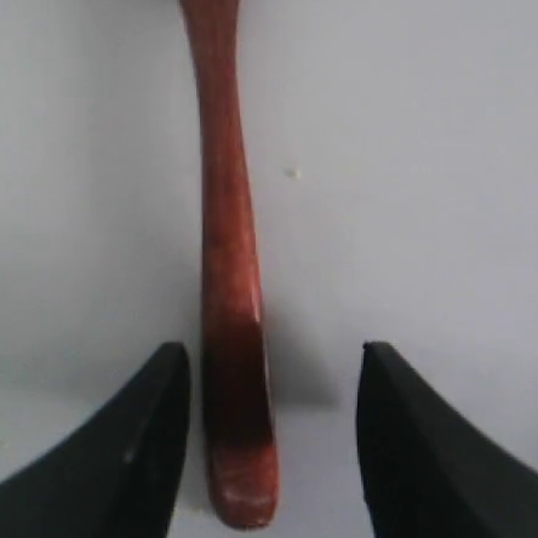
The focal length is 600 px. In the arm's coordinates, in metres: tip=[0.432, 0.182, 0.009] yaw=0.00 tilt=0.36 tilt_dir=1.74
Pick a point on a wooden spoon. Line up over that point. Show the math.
Wooden spoon: pixel (242, 469)
Spot straight below the gripper: (280, 368)
Offset right in the image ≈ -0.007 m
Offset up in the image ≈ -0.021 m
Image right, in the arm's axes = (cos(yaw), sin(yaw)) = (cos(0.00), sin(0.00)) = (1.000, 0.000)
Image up, in the arm's axes = (-sin(yaw), cos(yaw)) = (0.000, 1.000)
Move = offset right × image right + offset up × image up = -0.007 × (1.000, 0.000) + (-0.021) × (0.000, 1.000) = (-0.007, -0.021) m
Goal = tip + move = (0.432, 0.182) + (-0.007, -0.021) = (0.425, 0.161) m
Distance to move = √((-0.007)² + (-0.021)²) = 0.022 m
Lined up before the move (within 0.02 m)? 0.022 ≥ 0.02, so no
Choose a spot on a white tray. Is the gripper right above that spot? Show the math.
White tray: pixel (467, 113)
Spot straight below the gripper: (280, 368)
Offset right in the image ≈ 0.041 m
Offset up in the image ≈ 0.058 m
Image right, in the arm's axes = (cos(yaw), sin(yaw)) = (cos(0.00), sin(0.00)) = (1.000, 0.000)
Image up, in the arm's axes = (-sin(yaw), cos(yaw)) = (0.000, 1.000)
Move = offset right × image right + offset up × image up = 0.041 × (1.000, 0.000) + 0.058 × (0.000, 1.000) = (0.041, 0.058) m
Goal = tip + move = (0.432, 0.182) + (0.041, 0.058) = (0.473, 0.240) m
Distance to move = √(0.041² + 0.058²) = 0.071 m
Lined up (within 0.02 m)? 0.071 ≥ 0.02, so no
